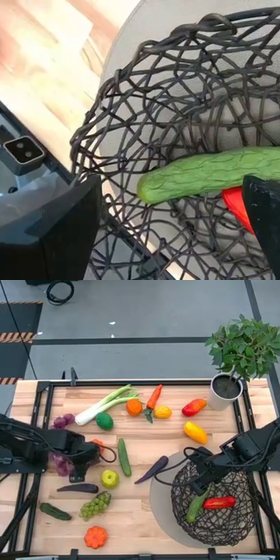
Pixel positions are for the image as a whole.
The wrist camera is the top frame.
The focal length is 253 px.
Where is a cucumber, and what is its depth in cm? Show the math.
Location: (226, 174)
Edge pixels: (222, 152), (228, 187)
Span in pixels = √((228 − 222)² + (187 − 152)²) = 36 px
Real span ≈ 3.3 cm
Distance from the camera = focal length × real span / span in pixels = 253 × 3.3 / 36 = 23.2 cm
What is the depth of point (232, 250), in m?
0.295
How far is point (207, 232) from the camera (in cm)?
30.1
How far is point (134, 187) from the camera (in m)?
0.311
